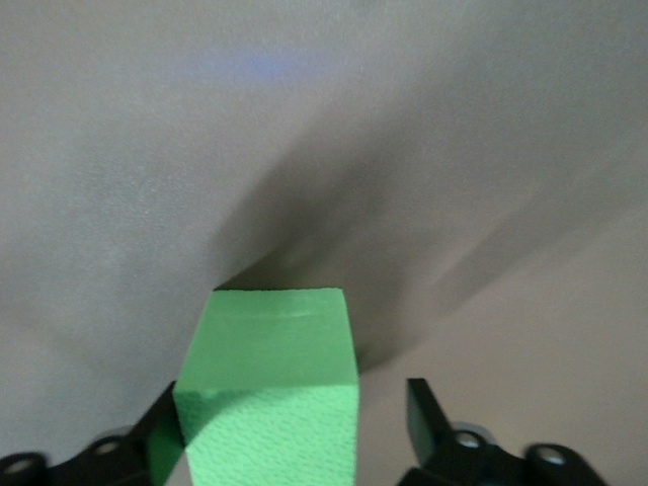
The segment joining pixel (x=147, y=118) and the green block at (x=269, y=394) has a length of 107 mm.
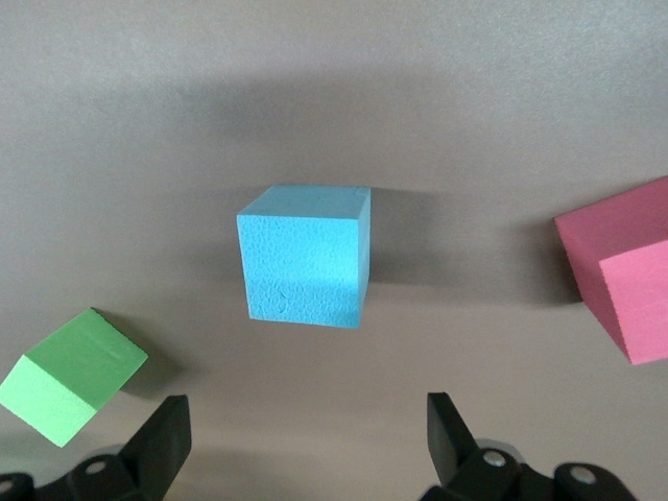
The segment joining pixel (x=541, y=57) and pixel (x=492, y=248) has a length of 102 mm.
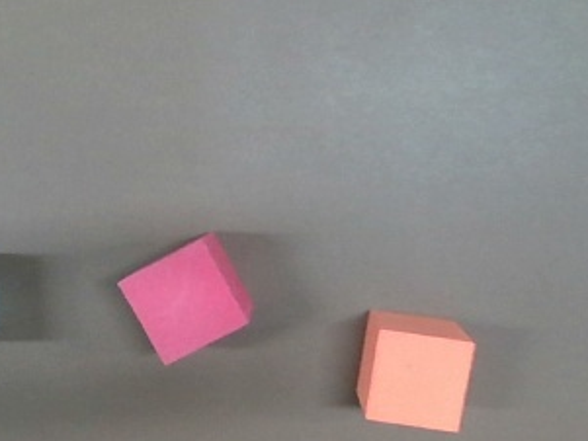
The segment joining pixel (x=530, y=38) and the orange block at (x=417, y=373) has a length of 227 mm.
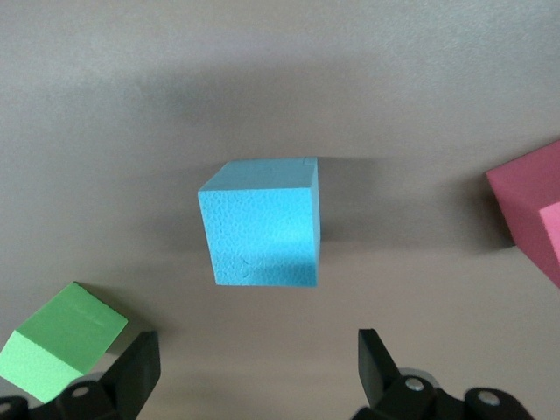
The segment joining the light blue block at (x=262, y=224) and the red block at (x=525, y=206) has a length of 131 mm.
